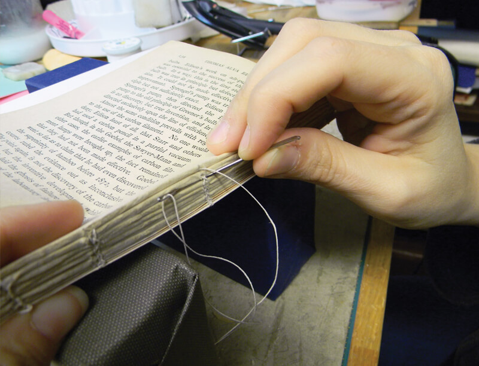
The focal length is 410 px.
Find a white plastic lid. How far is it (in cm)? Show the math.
Location: (122, 46)
Edge pixels: (102, 49), (141, 43)
Size in pixels = √((141 − 102)² + (49 − 43)²) = 39 px
True size ≈ 4.8 cm
Depth = focal length × true size ÷ size in pixels = 410 × 4.8 ÷ 39 = 50.5 cm
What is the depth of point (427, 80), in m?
0.289
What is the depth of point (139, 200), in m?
0.245
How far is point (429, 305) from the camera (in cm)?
46.9
